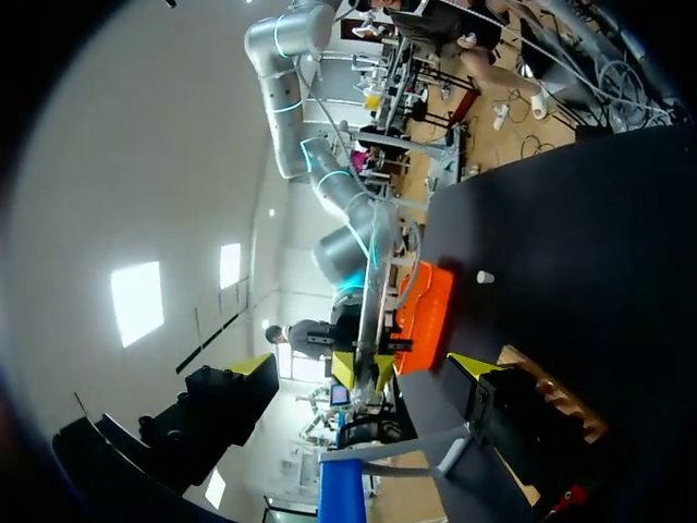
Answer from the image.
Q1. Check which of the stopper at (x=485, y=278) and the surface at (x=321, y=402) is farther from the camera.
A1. the surface at (x=321, y=402)

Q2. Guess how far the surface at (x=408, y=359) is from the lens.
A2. 0.53 meters

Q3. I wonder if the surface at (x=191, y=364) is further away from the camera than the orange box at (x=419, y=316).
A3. yep

